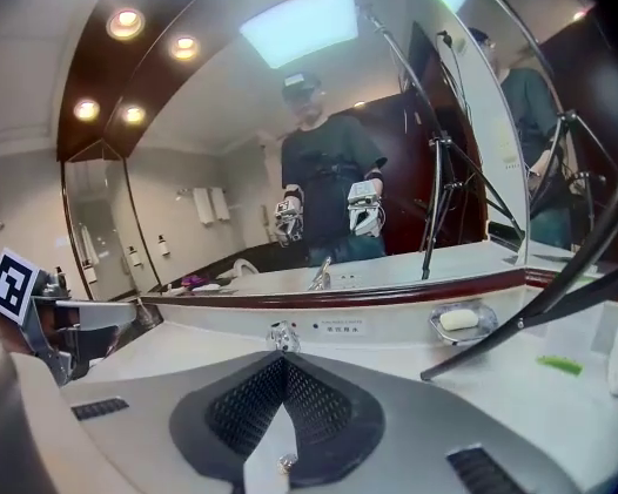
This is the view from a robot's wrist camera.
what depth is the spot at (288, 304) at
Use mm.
365 millimetres
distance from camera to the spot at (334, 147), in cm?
79.3 centimetres
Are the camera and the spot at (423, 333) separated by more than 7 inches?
Yes
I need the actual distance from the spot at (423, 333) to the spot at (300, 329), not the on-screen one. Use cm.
25.6 centimetres
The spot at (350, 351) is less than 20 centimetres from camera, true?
No
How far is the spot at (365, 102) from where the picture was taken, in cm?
127.5 centimetres
